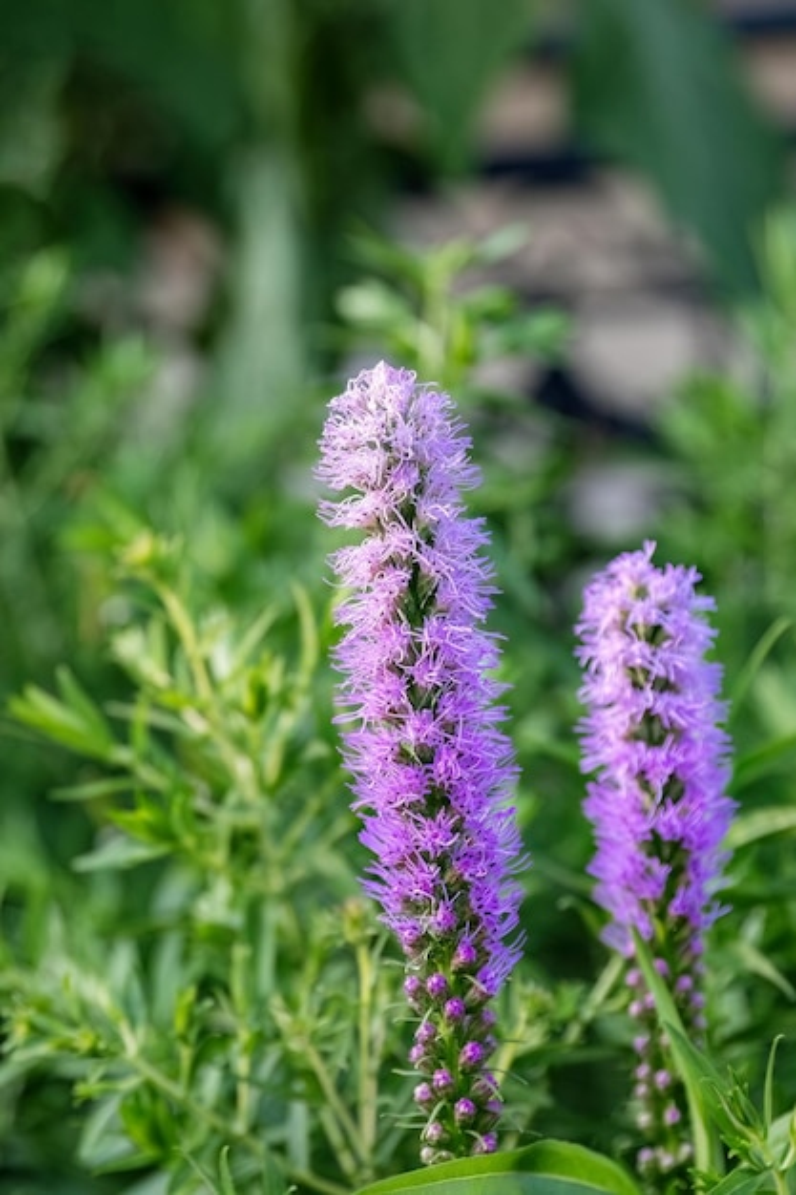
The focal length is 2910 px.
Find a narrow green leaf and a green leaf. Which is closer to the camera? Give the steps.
Narrow green leaf: at (684, 1062), depth ≈ 56.7 cm
Green leaf: at (119, 854), depth ≈ 70.8 cm
Comparison: 56.7 < 70.8
Closer to the camera: narrow green leaf
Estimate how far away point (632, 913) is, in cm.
61.0
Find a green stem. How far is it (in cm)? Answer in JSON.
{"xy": [367, 1054], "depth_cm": 63.1}
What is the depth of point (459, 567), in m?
0.560
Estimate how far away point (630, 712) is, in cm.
59.4
